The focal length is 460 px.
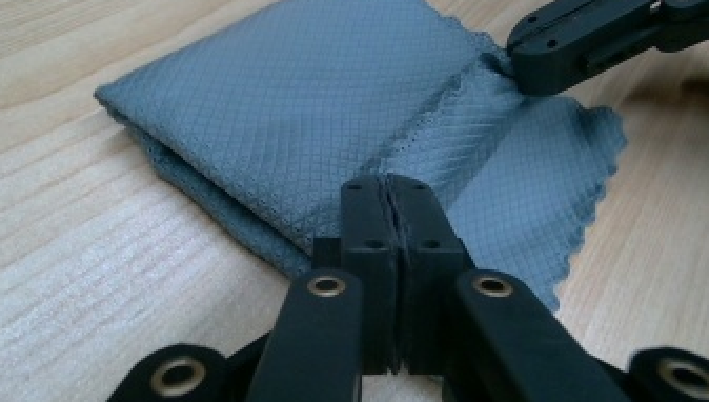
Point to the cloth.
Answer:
(312,83)

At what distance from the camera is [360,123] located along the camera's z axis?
0.427 ft

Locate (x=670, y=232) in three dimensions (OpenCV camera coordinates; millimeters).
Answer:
(111, 11, 165)

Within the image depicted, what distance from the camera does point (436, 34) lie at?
0.170m

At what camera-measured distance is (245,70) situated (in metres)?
0.127

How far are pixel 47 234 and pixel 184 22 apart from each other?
8.6 centimetres

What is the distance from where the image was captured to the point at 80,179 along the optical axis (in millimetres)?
116

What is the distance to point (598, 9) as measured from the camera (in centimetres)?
14.3

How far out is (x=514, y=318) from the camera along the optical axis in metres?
0.064

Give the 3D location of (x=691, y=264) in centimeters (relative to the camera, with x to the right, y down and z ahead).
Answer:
(11.4, 2.1, 16.0)

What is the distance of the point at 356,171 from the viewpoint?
115 mm

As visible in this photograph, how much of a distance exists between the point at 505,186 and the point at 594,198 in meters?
0.036

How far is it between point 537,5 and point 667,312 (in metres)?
0.152

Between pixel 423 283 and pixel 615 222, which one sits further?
pixel 615 222

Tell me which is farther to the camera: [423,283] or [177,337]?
[177,337]

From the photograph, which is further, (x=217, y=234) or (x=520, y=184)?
(x=520, y=184)

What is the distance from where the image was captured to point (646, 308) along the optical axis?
0.145 metres

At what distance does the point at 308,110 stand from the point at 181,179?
4.0cm
